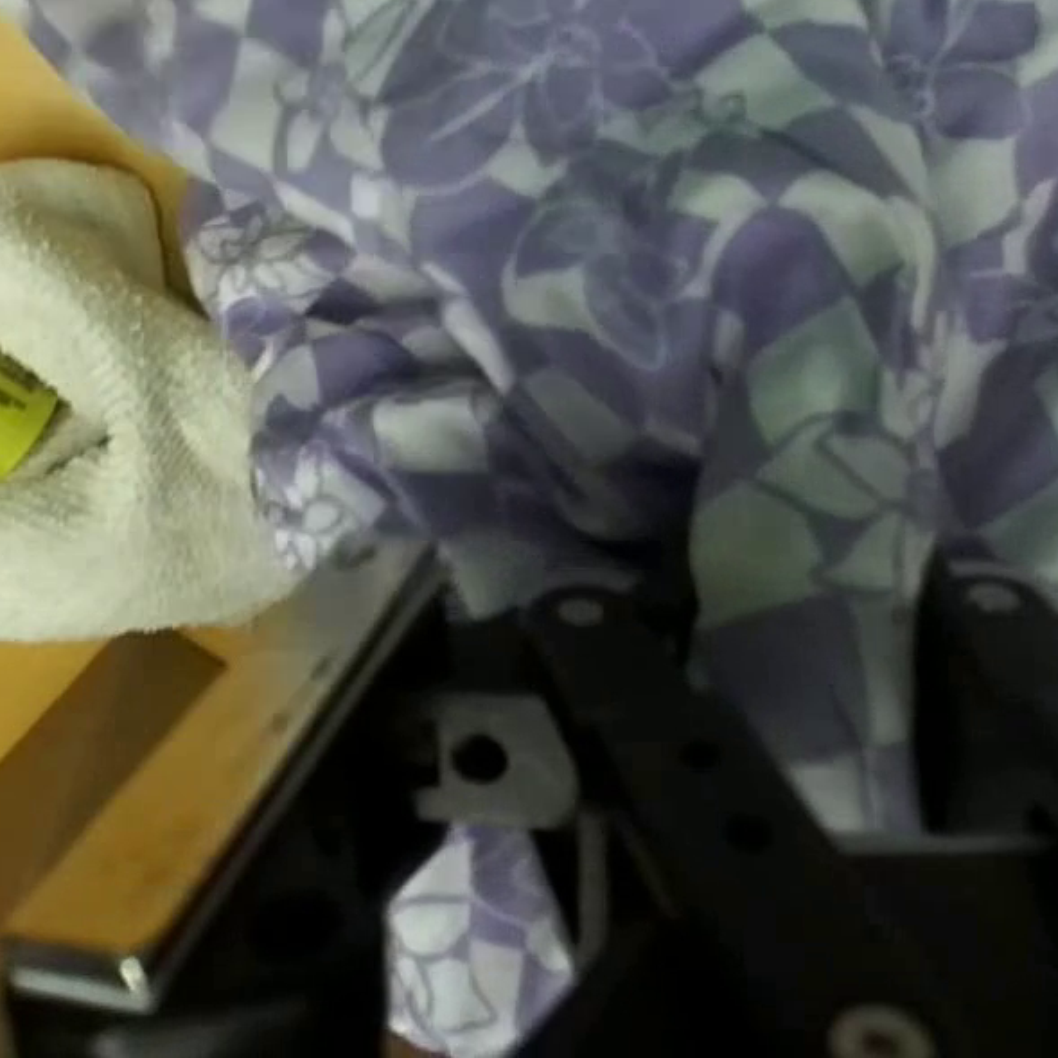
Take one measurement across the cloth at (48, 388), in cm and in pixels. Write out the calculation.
Physical span: about 15.4 cm
Edge pixels: (24, 162), (75, 638)
Span in the image = sqrt((75 - 24)^2 + (638 - 162)^2) = 479 px
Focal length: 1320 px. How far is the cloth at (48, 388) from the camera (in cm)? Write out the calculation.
Distance = focal length * physical span / span in the image = 1320 * 15.4 / 479 = 42.4 cm
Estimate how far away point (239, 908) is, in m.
0.089
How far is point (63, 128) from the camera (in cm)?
43.3
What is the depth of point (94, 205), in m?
0.421
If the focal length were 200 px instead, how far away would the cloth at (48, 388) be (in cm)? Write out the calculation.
Distance = focal length * physical span / span in the image = 200 * 15.4 / 479 = 6.4 cm
